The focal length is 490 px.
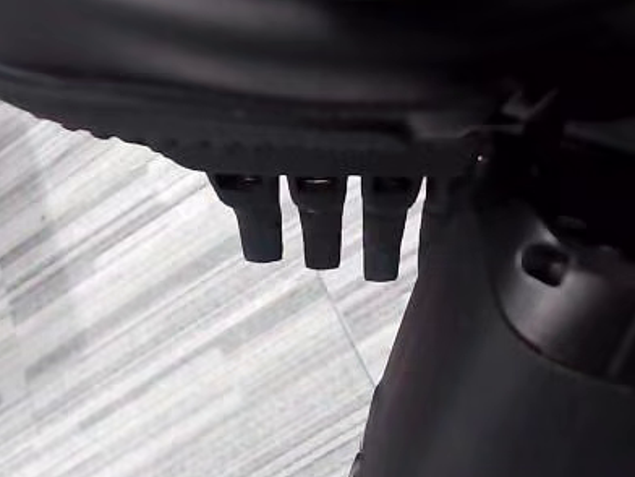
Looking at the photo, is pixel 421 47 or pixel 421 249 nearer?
pixel 421 47

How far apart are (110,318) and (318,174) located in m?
0.863

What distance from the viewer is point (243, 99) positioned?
6.4 cm

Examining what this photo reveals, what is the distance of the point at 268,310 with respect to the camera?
745mm

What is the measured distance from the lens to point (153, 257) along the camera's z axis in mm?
876

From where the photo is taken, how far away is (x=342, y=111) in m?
0.062

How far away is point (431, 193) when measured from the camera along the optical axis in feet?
0.291

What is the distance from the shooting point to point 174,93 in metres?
0.064

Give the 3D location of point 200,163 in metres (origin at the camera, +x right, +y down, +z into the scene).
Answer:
(-0.020, -0.013, 0.089)

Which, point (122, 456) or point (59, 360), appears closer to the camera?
point (122, 456)

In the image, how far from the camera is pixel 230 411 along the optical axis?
71.4cm

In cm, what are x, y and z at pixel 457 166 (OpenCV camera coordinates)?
(2.3, -1.2, 7.7)

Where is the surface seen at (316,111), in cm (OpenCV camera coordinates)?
(0.0, -1.6, 6.3)

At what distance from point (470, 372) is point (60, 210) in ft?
3.494

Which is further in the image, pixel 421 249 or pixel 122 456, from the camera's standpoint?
pixel 122 456

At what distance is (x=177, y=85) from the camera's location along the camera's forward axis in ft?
0.207

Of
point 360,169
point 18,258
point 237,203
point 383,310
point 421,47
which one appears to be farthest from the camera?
point 18,258

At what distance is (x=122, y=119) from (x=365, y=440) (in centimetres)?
10.1

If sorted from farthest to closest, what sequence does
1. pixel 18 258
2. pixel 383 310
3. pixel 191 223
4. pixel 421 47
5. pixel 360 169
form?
pixel 18 258 → pixel 191 223 → pixel 383 310 → pixel 360 169 → pixel 421 47

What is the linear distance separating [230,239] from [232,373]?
0.711ft

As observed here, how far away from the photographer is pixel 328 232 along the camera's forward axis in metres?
0.142

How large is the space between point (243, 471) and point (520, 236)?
0.701 metres
